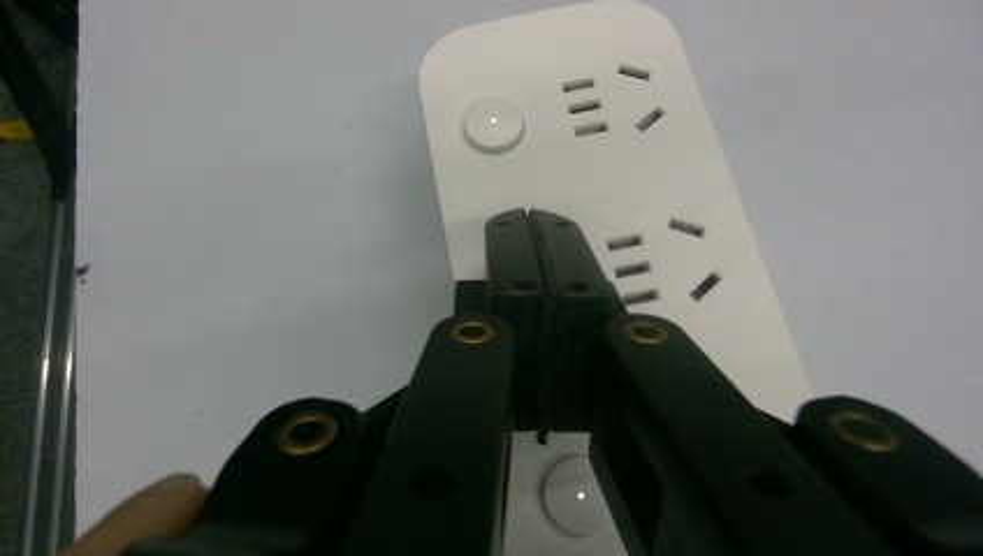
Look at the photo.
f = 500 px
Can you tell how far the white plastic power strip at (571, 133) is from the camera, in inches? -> 4.8 in.
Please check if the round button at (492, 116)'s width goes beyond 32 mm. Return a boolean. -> False
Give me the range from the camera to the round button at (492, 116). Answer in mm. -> 121 mm.
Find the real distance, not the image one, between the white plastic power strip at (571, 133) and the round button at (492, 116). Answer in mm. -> 19 mm.
